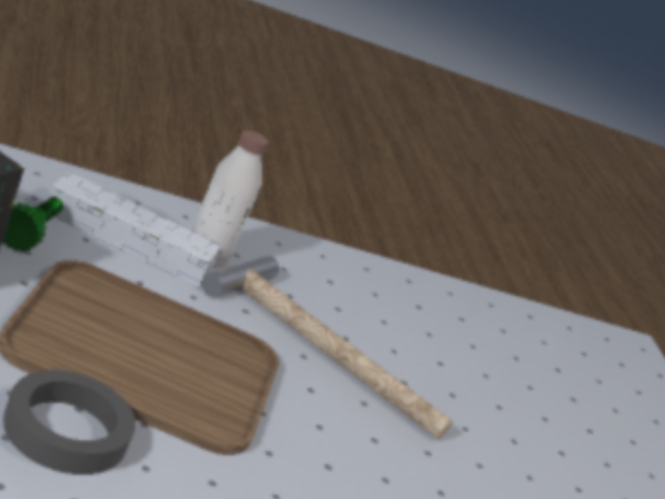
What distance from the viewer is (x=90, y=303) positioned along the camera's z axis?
118.7 cm

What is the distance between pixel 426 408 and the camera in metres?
1.233

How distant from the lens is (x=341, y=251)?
1528 mm

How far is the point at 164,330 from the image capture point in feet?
3.939

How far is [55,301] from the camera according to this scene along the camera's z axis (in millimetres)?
1165

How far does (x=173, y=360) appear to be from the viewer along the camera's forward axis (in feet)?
3.807

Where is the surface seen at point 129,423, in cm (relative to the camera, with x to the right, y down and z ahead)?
(-17.3, 14.9, 101.3)

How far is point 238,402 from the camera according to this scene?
114.5cm

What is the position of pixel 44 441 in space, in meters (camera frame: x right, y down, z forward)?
(-0.231, 0.154, 0.950)

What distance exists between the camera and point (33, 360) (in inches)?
42.15

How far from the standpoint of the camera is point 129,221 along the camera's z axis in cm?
129.5
